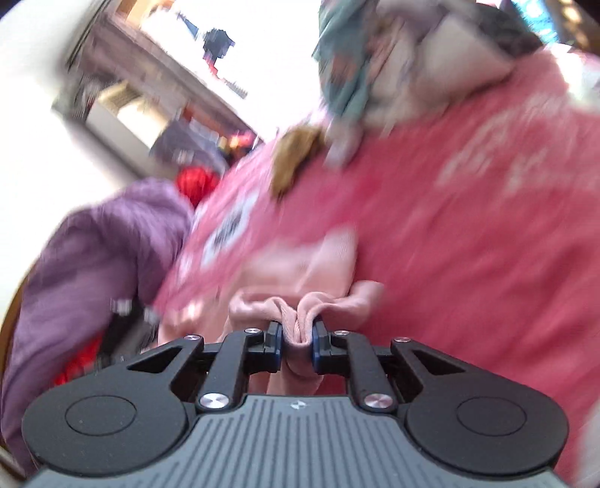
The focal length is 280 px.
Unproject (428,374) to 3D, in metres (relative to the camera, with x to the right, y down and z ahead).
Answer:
(0.037, 0.034, 0.066)

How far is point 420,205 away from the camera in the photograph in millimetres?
280

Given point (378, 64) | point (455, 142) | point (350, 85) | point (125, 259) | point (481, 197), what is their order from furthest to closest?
point (125, 259) > point (350, 85) > point (378, 64) > point (455, 142) > point (481, 197)

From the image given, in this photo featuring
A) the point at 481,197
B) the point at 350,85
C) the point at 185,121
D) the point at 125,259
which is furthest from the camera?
the point at 185,121

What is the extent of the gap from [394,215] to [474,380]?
260mm

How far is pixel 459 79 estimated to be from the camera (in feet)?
0.951

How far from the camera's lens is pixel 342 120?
0.460 m

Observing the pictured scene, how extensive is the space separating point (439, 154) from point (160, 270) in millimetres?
830

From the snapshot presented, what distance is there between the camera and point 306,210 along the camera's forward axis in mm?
449

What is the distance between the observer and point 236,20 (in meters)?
2.445

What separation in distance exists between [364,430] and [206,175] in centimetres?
130.6

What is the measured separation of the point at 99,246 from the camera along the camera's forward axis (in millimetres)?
798

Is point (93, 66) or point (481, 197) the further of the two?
point (93, 66)

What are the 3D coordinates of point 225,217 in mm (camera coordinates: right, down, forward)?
(-204, -103, 776)

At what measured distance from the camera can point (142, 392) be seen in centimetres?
5.5

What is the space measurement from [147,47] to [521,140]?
2.484 metres

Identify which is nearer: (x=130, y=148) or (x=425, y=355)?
(x=425, y=355)

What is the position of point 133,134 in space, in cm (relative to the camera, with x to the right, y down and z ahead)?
(-119.5, -87.6, 166.0)

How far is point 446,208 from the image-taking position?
0.252 m

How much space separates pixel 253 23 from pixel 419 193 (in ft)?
11.586

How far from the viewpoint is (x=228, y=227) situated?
0.692m

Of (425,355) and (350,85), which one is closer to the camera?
(425,355)

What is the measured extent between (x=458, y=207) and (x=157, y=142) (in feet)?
5.357
